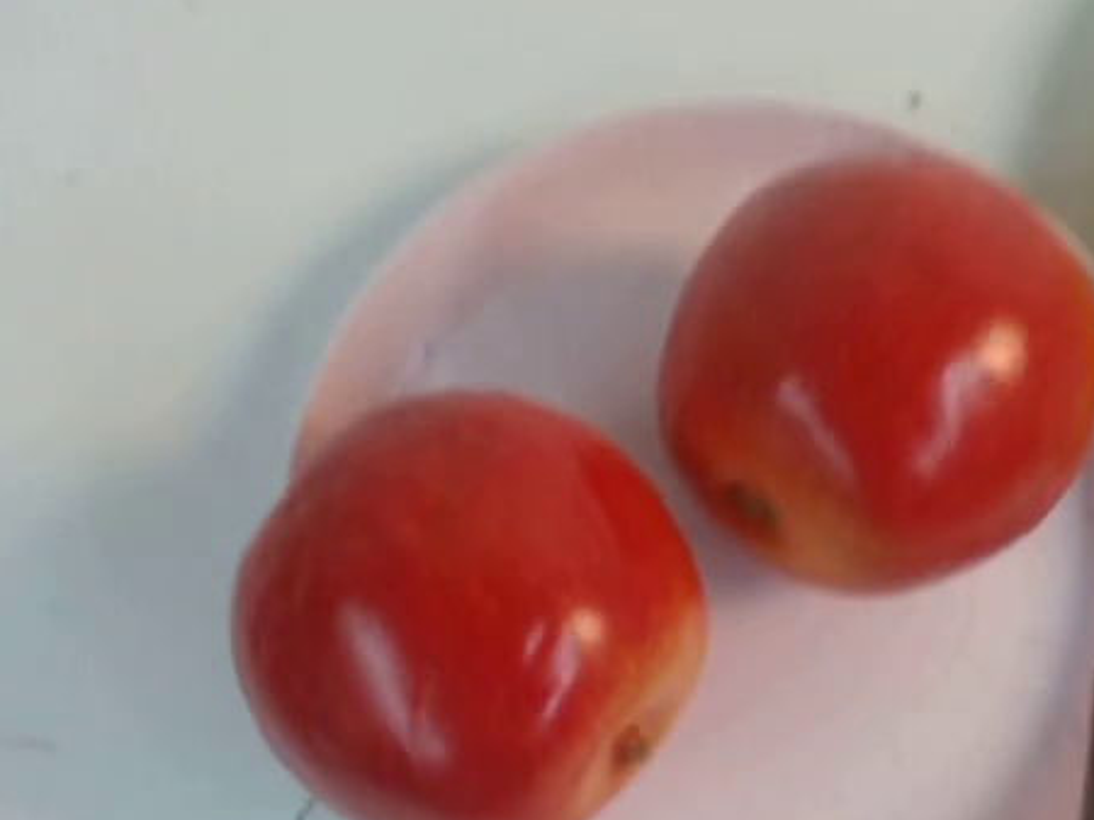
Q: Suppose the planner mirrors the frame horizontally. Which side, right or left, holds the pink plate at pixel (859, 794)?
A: left
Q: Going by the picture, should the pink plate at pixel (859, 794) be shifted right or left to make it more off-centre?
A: right
